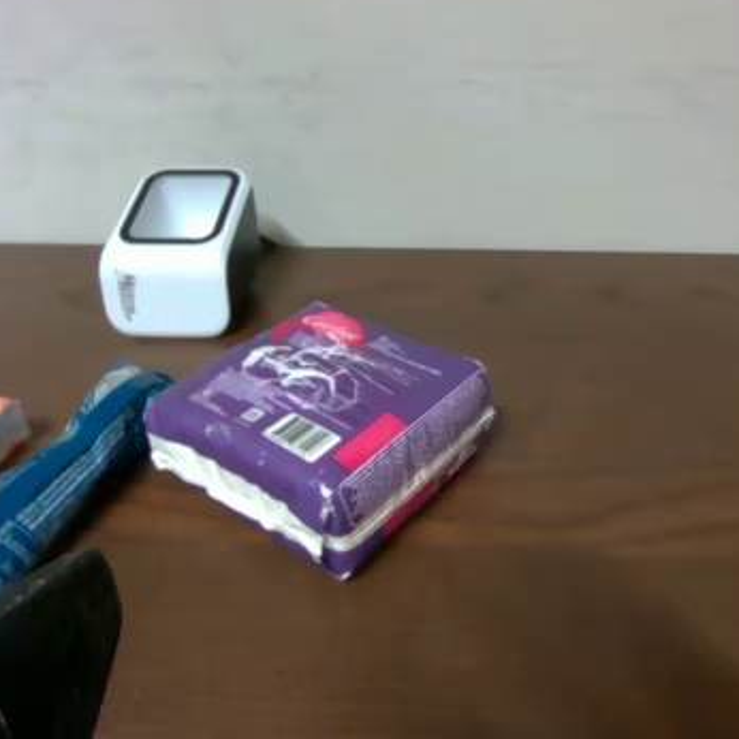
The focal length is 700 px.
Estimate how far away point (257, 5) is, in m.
0.499
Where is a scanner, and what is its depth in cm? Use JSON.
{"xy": [176, 253], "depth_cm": 44.8}
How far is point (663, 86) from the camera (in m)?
0.514
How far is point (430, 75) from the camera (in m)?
0.519
